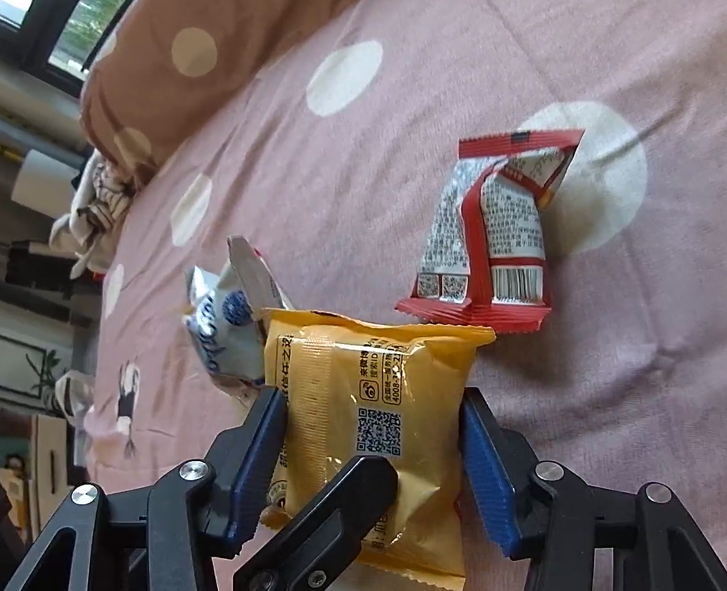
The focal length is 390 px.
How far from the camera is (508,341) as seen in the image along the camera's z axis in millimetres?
131

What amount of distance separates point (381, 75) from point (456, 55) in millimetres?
56

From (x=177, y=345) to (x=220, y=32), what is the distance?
37.4cm

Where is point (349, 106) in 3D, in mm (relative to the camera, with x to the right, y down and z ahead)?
(-9, -124, 235)

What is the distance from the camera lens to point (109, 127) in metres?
0.47

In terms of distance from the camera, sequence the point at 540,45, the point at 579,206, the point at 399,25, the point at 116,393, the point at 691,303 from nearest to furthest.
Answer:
the point at 691,303 → the point at 579,206 → the point at 540,45 → the point at 399,25 → the point at 116,393

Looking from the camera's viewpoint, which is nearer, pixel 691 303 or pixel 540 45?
pixel 691 303

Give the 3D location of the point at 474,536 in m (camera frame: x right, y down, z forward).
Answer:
(0.038, 0.084, 0.114)

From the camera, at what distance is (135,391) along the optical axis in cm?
31.9

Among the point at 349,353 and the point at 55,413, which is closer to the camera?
the point at 349,353

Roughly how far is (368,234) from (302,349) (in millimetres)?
87

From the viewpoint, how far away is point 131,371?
33.6 cm

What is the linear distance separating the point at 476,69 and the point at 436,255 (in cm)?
11.3

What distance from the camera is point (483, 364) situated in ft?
0.44

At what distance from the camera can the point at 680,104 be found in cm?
10.4

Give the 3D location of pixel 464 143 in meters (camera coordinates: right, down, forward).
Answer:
(0.046, -0.069, 0.165)

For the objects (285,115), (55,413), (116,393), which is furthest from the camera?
(55,413)

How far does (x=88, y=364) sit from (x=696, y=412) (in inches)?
97.91

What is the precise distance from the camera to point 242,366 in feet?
0.44

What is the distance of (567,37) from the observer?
146 millimetres

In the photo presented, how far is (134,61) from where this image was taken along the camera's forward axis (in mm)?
398

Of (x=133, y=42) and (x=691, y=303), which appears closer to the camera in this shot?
(x=691, y=303)

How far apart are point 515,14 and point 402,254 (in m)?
0.16
